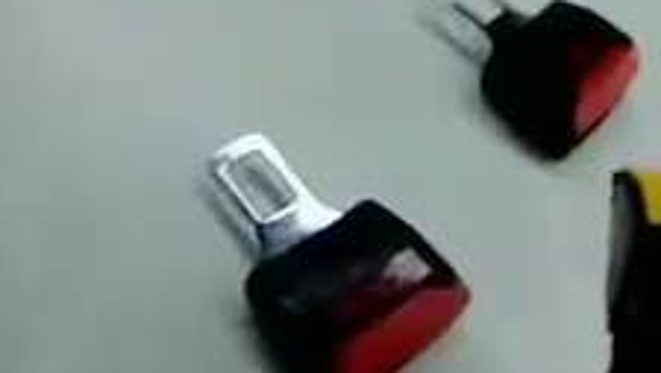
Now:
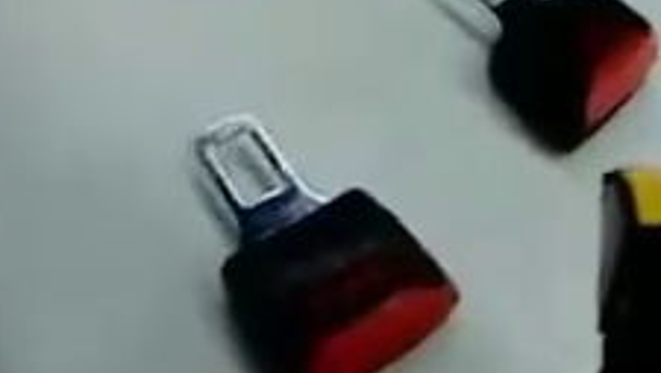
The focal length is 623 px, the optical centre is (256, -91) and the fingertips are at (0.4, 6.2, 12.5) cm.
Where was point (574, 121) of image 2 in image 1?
[564, 133]
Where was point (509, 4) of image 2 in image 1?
[498, 23]
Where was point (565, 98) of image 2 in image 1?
[556, 111]
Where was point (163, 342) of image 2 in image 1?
[182, 353]
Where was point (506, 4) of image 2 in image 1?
[495, 23]
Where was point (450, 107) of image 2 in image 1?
[444, 123]
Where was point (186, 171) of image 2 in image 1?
[200, 190]
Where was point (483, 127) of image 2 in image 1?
[476, 141]
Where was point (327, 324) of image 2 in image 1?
[348, 328]
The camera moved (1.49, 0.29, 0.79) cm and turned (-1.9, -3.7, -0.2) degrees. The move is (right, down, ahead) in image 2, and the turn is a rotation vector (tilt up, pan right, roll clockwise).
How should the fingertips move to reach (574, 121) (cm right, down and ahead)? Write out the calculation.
Match in image 1: (564, 133)
Lens distortion: large, but it mostly cancels out here
With the camera's turn undone = (564, 133) rotated by (1.9, 3.7, 0.2) degrees = (611, 118)
Shift in x = 611 - 574 = 37 px
Pixels from centre = 611 - 256 = 355 px
Depth = (focal length * move right - pixels from centre * move ahead) / shift = (623 * 1.49 - 355 * 0.79) / 37 = (928.27 - 280.45) / 37 = 647.82 / 37 = 17.5 cm
Right of the camera ≈ 10.3 cm
Down from the camera ≈ 6.9 cm
From the fingertips = (right, down, depth) - fingertips = (10.3, 6.9, 17.5) - (0.4, 6.2, 12.5) = (9.9, 0.7, 5.0) cm
Would the fingertips close on that exact spot? no
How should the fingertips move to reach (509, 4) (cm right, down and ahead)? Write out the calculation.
Match in image 1: (498, 23)
Lens distortion: large, but it mostly cancels out here
With the camera's turn undone = (498, 23) rotated by (1.9, 3.7, 0.2) degrees = (544, 6)
Shift in x = 544 - 509 = 35 px
Pixels from centre = 544 - 256 = 288 px
Depth = (focal length * move right - pixels from centre * move ahead) / shift = (623 * 1.49 - 288 * 0.79) / 35 = (928.27 - 227.52) / 35 = 700.75 / 35 = 20.0 cm
Right of the camera ≈ 8.7 cm
Down from the camera ≈ 3.3 cm
From the fingertips = (right, down, depth) - fingertips = (8.7, 3.3, 20.0) - (0.4, 6.2, 12.5) = (8.3, -2.9, 7.5) cm
Would the fingertips close on that exact spot? no
